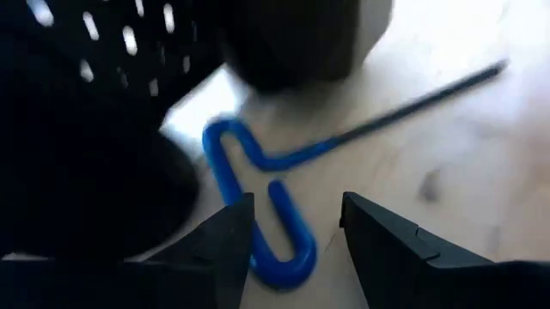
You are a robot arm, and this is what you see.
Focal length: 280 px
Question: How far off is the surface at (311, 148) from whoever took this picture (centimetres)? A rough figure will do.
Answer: 15

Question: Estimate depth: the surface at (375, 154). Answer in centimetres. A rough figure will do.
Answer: 14

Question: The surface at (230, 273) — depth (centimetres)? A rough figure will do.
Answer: 7

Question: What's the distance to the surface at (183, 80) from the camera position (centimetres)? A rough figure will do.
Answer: 16

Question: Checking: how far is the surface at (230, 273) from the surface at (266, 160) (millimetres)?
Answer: 82

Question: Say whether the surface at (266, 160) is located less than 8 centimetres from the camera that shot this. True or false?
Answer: false

